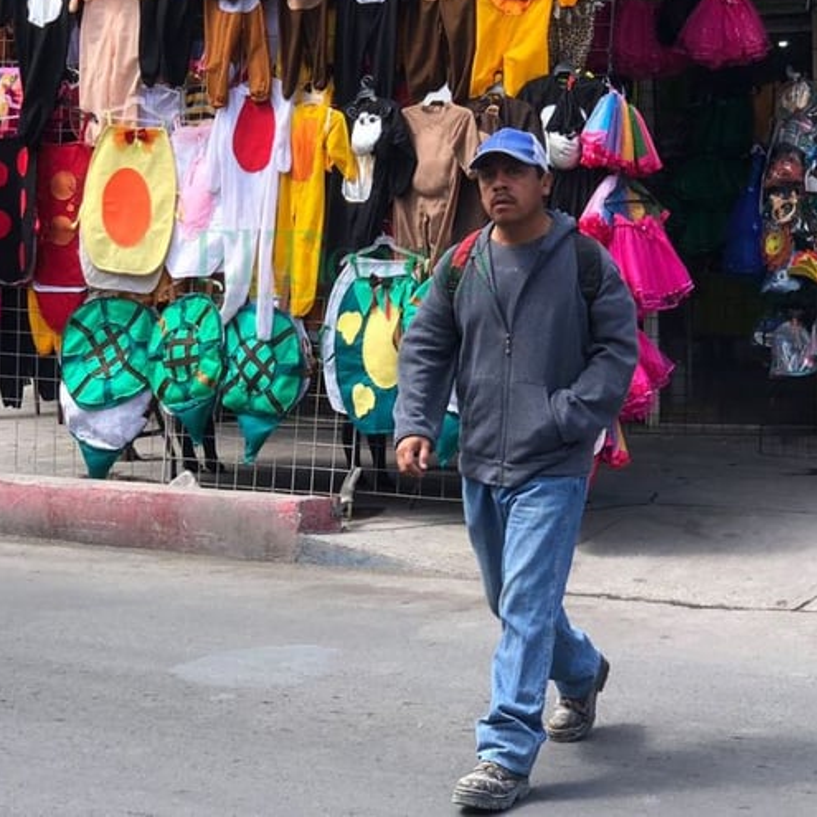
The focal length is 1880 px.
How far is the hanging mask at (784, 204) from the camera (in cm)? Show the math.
Opposite edges: (782, 187), (782, 225)
Physical size: about 21.6 cm
Size in the image = 225 - 187 = 38 px
Distance from the camera = focal length * physical size / size in the image = 1880 * 21.6 / 38 = 1068.6 cm
